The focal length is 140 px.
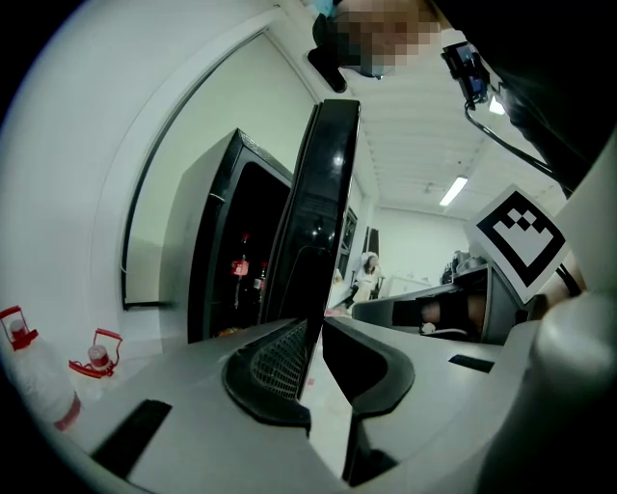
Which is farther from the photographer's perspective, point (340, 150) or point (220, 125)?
point (220, 125)

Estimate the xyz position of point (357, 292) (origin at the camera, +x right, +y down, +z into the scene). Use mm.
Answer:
(915, 919, 2729)

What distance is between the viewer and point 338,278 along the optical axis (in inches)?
116.88

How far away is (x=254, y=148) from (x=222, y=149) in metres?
0.053

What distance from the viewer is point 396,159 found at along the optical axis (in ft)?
7.856

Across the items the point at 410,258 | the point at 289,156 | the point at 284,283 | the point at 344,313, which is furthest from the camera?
the point at 410,258

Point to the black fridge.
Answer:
[227,240]

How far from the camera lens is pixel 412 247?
359.7 centimetres

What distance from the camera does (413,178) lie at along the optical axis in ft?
8.989

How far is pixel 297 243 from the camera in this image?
0.341 feet

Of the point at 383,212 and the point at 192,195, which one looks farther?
the point at 383,212

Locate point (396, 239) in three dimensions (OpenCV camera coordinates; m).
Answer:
(2.443, -0.191, 3.787)

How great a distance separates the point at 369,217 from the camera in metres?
3.706

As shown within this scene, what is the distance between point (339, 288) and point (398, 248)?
2221mm

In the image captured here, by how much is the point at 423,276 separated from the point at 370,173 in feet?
9.957

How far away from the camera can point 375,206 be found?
4172 mm

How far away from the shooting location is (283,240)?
0.342 ft

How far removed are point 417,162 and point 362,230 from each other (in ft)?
6.439
